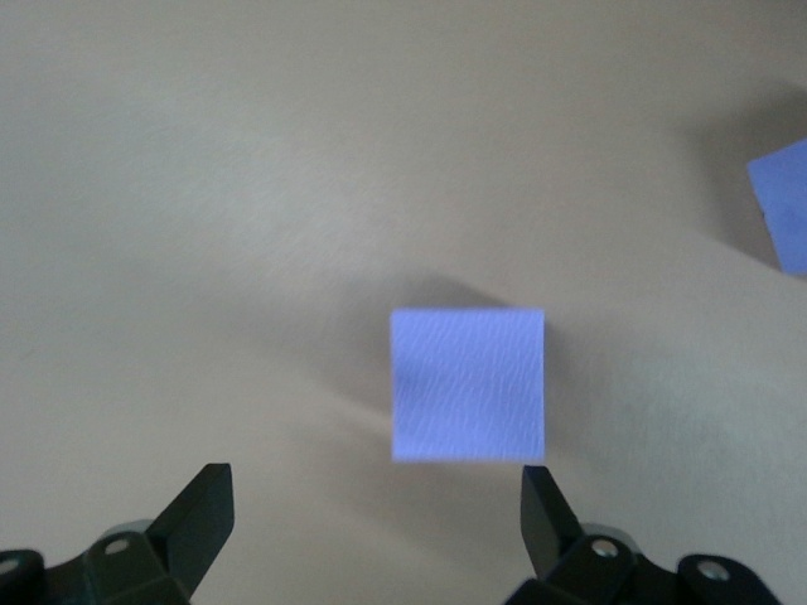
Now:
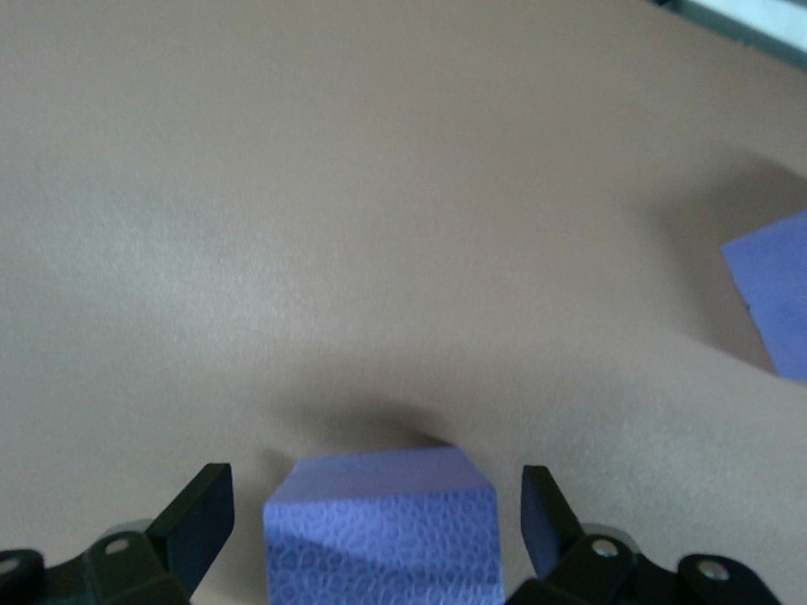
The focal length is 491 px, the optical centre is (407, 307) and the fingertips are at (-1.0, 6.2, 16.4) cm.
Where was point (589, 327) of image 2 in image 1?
[626, 225]
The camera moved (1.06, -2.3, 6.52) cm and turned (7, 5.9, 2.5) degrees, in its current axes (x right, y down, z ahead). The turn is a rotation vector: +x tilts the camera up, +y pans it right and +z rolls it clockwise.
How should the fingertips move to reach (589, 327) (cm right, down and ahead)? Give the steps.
Same point in image 1: (626, 225)
Lens distortion: small
Without the rotation = (626, 225) rotated by (-7, -5.9, -2.5) degrees = (563, 280)
Parallax in y = 280 - 327 = -47 px
Pixels from centre = 280 - 307 = -27 px
Depth = (focal length * move down - pixels from centre * move ahead) / parallax = (491 * (-2.3) - (-27) * 6.52) / (-47) = (-1129.3 - (-176.04)) / (-47) = -953.26 / (-47) = 20.3 cm
Right of the camera = (x - centre x) * depth / focal length = (589 - 407) * 20.3 / 491 = 7.5 cm
Down from the camera = (y - centre y) * depth / focal length = (327 - 307) * 20.3 / 491 = 0.8 cm
From the fingertips = (right, down, depth) - fingertips = (7.5, 0.8, 20.3) - (-1.0, 6.2, 16.4) = (8.5, -5.4, 3.9) cm
Between the fingers? no
